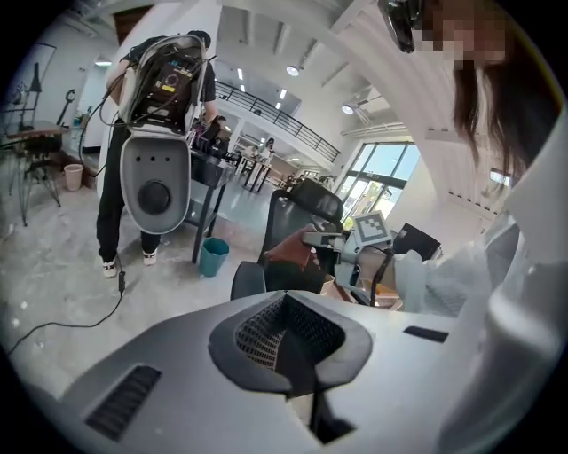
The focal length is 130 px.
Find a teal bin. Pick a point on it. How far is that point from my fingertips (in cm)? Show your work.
Where the fingertips would meet: at (292, 287), depth ≈ 11.0 cm
Teal bin: at (213, 258), depth ≈ 94.0 cm
Forward = object depth − fingertip depth = 94.0 − 11.0 = 83.0 cm
Right of the fingertips ≈ -54.5 cm
Down from the fingertips ≈ 19.8 cm
Straight-line distance = √(forward² + right² + down²) = √(83.0² + (-54.5)² + 19.8²) = 101.2 cm
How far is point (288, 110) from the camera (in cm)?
543.1
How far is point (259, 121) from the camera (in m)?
5.07
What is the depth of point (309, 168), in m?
7.12
